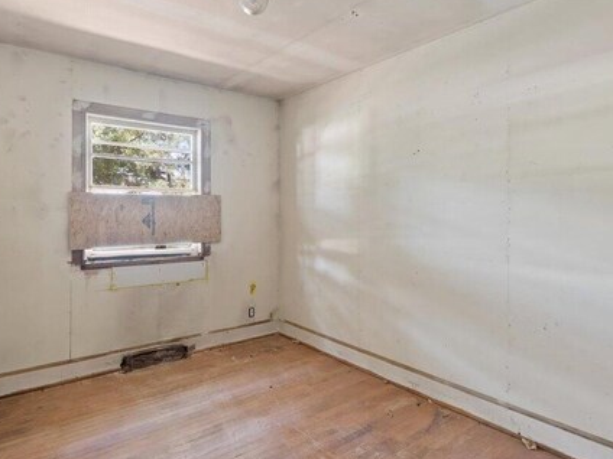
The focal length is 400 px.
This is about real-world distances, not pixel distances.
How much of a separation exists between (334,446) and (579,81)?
2467 mm

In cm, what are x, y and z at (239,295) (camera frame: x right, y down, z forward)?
(-69, 68, 417)

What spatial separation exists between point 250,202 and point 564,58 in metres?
3.01

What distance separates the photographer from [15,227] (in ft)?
9.98

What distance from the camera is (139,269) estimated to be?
3561mm

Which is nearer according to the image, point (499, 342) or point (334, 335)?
point (499, 342)

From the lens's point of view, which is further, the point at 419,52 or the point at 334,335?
the point at 334,335

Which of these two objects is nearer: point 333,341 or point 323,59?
point 323,59

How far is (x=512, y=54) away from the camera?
7.68 feet

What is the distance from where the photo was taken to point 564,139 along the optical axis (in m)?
2.13

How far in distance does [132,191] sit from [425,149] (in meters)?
2.52

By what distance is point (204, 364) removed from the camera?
358 cm

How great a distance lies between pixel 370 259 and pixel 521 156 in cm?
144

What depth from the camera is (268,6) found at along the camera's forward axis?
233 centimetres

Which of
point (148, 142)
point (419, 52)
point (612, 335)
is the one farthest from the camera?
point (148, 142)

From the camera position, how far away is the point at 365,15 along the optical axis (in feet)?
7.93

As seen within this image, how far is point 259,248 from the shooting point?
4.32 metres

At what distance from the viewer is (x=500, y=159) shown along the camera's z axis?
2426mm

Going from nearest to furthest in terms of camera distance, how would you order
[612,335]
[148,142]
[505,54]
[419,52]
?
[612,335], [505,54], [419,52], [148,142]

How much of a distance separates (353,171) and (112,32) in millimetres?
2078

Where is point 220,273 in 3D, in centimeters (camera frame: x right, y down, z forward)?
(-86, 44, 404)

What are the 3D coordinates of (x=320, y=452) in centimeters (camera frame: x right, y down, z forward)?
(8, 126, 227)

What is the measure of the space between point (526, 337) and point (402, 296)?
3.10 ft
